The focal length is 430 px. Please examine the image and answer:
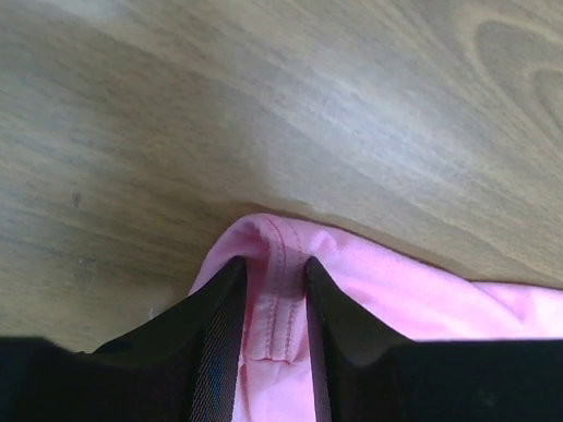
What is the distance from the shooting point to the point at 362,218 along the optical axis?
16.0 centimetres

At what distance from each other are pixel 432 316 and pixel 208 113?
0.427 feet

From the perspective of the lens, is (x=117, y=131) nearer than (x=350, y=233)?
Yes

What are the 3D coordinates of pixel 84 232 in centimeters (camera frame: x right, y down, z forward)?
(-6.1, 0.7, 13.3)

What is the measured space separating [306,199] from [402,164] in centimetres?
3.9

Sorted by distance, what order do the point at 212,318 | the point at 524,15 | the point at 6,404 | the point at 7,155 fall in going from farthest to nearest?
the point at 524,15 > the point at 7,155 > the point at 212,318 > the point at 6,404

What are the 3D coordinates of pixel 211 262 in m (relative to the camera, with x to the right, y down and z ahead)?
(-0.024, 0.018, 0.147)

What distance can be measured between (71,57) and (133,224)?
0.168 ft

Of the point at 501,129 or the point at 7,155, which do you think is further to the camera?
the point at 501,129

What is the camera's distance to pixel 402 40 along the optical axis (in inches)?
5.52

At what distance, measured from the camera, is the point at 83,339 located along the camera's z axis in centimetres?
14.6

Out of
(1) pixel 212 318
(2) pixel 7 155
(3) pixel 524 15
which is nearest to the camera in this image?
(1) pixel 212 318

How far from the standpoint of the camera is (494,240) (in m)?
0.184

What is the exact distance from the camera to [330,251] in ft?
0.508

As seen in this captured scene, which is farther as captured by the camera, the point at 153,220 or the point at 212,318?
the point at 153,220

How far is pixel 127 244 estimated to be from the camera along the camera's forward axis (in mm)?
138

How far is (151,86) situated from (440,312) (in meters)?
0.149

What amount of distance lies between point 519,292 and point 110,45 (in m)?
0.196

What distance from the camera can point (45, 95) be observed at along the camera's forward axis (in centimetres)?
11.7

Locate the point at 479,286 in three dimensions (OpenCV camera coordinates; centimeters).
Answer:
(8.9, 3.4, 18.9)

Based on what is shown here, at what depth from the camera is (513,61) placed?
155mm

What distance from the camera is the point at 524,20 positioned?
0.150m

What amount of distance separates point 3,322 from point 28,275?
0.061ft
